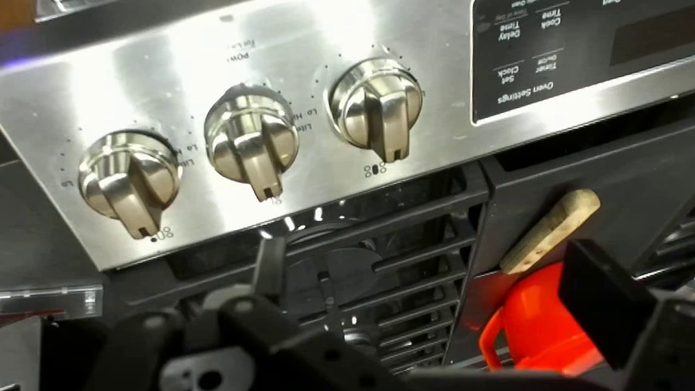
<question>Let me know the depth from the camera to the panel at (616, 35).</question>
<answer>~0.317 meters.</answer>
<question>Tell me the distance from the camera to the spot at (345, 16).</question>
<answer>~0.261 meters.</answer>
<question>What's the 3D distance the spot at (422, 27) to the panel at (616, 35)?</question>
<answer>~0.131 meters.</answer>
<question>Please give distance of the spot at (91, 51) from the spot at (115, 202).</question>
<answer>~0.072 meters.</answer>
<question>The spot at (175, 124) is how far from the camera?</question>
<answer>~0.271 meters.</answer>
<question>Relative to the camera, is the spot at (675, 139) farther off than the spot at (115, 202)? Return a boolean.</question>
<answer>True</answer>
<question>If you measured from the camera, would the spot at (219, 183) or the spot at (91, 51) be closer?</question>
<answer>The spot at (91, 51).</answer>
